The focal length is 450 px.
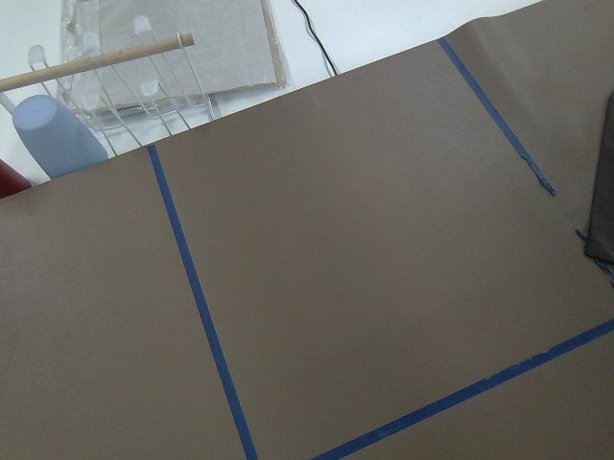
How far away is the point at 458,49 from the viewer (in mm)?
586

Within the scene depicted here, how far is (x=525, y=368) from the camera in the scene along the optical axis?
43.3 centimetres

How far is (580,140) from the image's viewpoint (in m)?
0.53

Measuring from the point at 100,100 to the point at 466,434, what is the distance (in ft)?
2.09

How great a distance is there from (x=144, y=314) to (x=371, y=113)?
35.5 centimetres

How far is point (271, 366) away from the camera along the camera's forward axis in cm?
44.6

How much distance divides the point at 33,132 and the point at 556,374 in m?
0.60

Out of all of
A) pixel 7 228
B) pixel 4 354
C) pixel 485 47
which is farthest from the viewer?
pixel 485 47

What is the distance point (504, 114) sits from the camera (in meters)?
0.55

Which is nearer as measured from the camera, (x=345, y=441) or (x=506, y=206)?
(x=345, y=441)

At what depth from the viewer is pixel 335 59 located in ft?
2.37

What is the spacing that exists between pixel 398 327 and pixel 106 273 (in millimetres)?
320

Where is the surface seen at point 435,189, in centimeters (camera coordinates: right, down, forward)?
(14.6, -5.0, 51.1)

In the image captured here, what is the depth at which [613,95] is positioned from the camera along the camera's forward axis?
1.795 ft

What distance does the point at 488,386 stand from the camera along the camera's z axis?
42.9 cm

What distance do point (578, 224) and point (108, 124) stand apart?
641 mm

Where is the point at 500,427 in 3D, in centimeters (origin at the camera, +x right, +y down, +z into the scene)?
(17.9, 18.2, 41.4)

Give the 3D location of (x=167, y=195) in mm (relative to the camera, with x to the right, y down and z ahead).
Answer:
(-165, -43, 525)

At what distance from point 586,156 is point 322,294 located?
13.72 inches

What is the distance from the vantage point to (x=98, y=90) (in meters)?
0.64

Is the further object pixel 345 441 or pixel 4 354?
pixel 4 354

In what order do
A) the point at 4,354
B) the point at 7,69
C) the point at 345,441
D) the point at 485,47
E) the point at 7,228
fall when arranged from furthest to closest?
the point at 7,69 → the point at 485,47 → the point at 7,228 → the point at 4,354 → the point at 345,441

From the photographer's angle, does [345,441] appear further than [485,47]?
No
